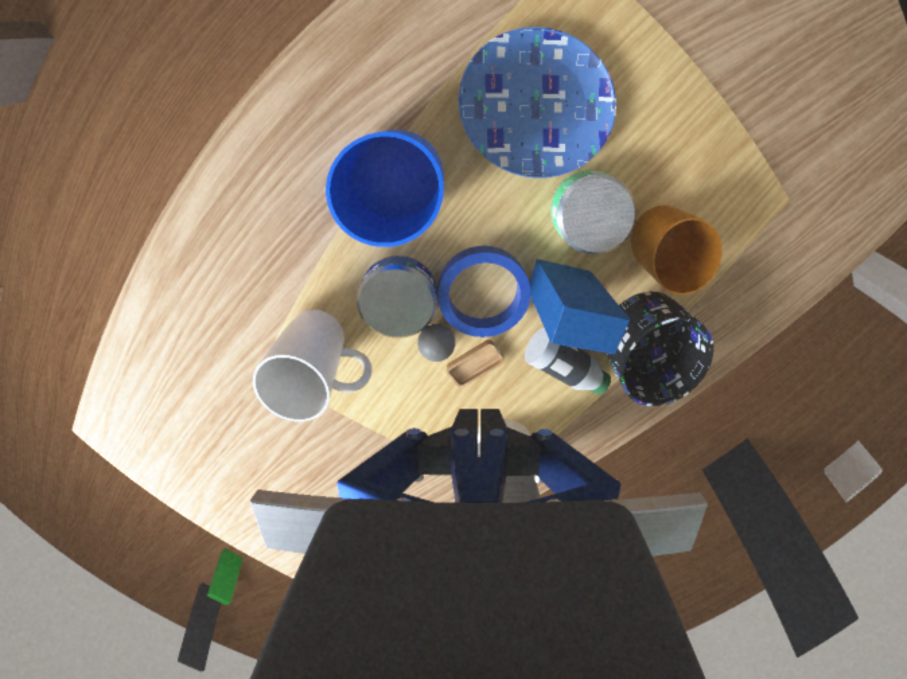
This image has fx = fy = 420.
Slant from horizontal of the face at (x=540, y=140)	0 deg
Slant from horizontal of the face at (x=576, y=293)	90 deg
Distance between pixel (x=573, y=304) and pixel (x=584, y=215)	102 millimeters
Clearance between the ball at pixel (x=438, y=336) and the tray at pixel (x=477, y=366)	21 millimeters
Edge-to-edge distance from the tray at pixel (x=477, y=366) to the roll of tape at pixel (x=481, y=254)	18 millimeters
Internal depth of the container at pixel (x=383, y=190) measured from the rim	84 millimeters
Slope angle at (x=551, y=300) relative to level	90 deg
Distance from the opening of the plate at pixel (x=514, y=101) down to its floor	14 millimeters
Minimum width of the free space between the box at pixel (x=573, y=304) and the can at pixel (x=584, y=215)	26 millimeters
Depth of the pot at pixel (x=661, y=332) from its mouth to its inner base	70 millimeters
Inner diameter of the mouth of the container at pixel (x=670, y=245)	81 millimeters
